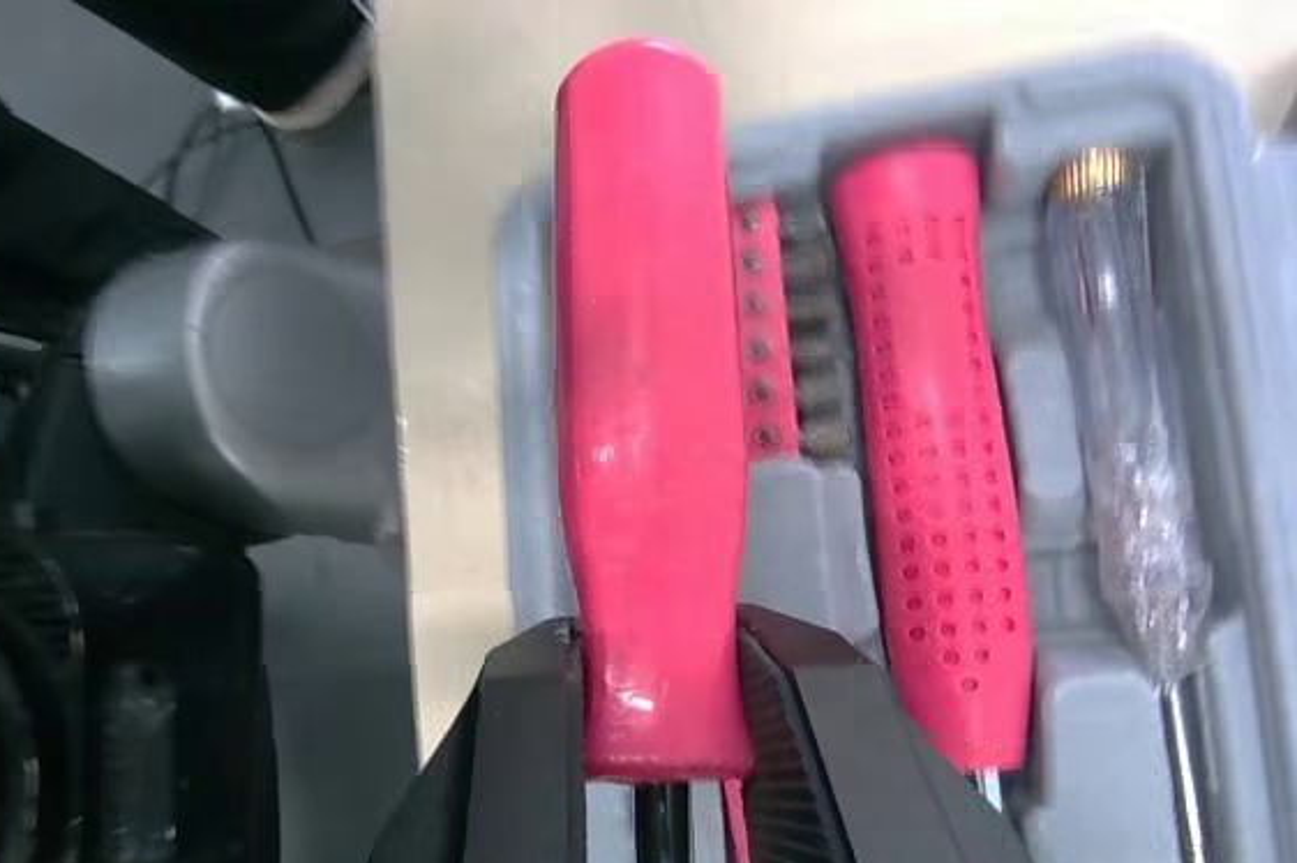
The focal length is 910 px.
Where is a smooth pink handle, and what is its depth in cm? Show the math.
Location: (654, 462)
Endpoints: (558, 416), (742, 405)
Apparent size = sqrt((742 - 558)**2 + (416 - 405)**2) = 184 px
Physical size ~ 1.9 cm
Distance = focal length * physical size / apparent size = 910 * 1.9 / 184 = 9.4 cm
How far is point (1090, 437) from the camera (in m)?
0.144
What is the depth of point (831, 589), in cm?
14.7
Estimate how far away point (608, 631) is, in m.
0.088
